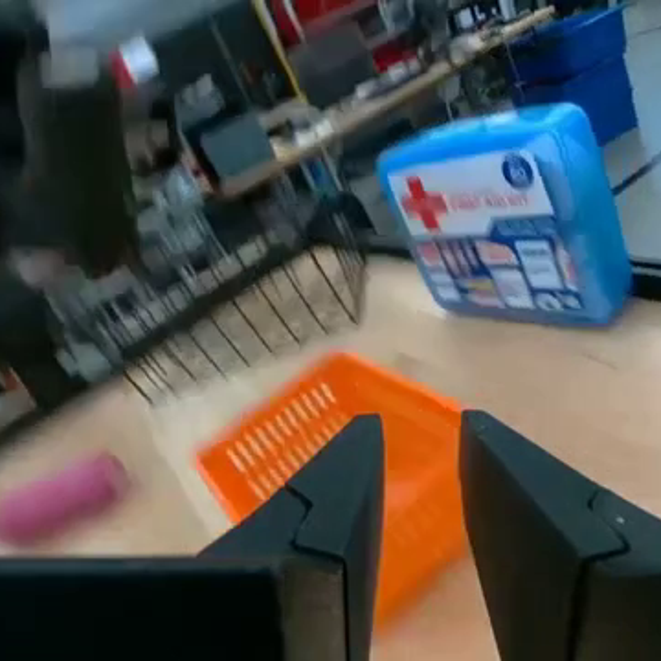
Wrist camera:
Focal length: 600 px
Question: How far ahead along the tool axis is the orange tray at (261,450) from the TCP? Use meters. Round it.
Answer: 0.21 m

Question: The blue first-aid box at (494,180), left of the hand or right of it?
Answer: Right

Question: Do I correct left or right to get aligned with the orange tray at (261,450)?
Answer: Left

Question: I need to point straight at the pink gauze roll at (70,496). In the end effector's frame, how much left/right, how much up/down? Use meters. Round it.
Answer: 0.23 m to the left, 0.22 m down

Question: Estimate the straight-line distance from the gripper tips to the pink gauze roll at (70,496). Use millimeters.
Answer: 422 mm

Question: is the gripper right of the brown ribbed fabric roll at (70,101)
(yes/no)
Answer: Yes

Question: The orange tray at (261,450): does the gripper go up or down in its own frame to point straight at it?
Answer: Down

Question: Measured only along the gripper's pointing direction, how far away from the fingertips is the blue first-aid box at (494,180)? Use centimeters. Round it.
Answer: 27 cm

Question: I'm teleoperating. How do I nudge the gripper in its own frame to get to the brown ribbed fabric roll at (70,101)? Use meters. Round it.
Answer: 0.13 m to the left, 0.06 m up, 0.16 m forward

